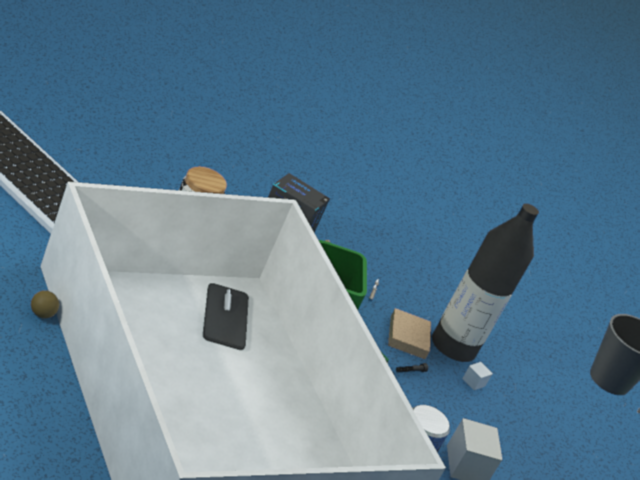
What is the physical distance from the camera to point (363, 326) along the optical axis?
80.87 inches

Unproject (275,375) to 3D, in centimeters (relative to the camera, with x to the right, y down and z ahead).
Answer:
(-7.1, 21.6, 215.4)

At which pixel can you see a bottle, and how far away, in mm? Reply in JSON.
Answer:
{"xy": [486, 287], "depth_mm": 2288}

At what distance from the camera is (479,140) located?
3104 millimetres

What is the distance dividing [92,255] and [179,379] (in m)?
0.245

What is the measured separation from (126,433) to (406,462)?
40.5 centimetres

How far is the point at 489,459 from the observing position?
2.098m

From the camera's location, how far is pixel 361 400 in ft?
6.696

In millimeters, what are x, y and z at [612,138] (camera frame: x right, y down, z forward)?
(735, -255, 3390)

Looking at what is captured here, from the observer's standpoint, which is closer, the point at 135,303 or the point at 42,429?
the point at 42,429

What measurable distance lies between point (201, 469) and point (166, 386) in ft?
0.548

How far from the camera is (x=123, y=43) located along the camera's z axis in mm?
2847

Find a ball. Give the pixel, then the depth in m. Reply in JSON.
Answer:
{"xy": [44, 304], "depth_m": 2.035}

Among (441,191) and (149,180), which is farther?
(441,191)

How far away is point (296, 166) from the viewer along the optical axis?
2.706m

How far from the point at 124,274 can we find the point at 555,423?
783 mm

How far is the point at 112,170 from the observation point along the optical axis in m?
2.452

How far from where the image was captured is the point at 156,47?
288.6cm

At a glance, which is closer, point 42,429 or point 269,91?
point 42,429
